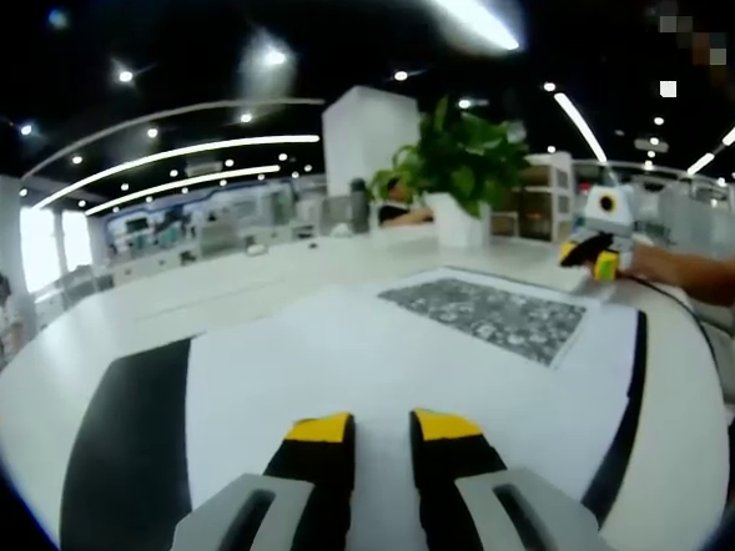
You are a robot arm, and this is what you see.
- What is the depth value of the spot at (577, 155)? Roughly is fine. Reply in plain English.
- It's 3.3 m away.
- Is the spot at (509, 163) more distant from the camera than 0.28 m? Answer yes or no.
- Yes
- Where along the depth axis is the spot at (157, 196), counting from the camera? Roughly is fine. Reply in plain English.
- 3.7 m, roughly.
